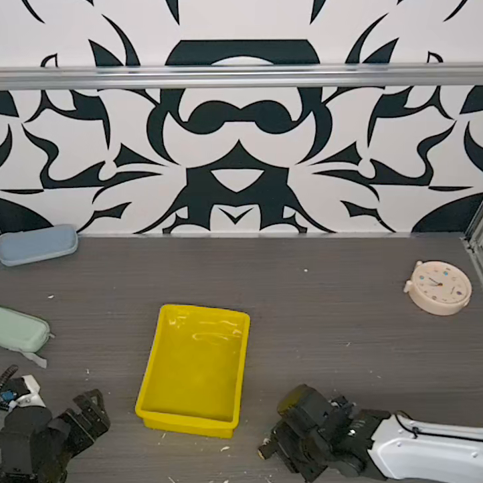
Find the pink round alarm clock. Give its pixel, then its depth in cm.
(437, 288), 110.0 cm
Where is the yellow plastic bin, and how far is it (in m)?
(193, 379), 0.973 m
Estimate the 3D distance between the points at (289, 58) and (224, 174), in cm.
28.3
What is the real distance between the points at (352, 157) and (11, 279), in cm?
83.1
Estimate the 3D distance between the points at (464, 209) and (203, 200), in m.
0.632
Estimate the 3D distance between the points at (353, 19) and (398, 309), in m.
0.582
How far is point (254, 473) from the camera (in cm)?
87.6
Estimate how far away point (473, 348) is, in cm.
107.4
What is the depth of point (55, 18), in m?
0.883
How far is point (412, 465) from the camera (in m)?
0.586
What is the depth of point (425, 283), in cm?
111.2
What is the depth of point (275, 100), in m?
1.015
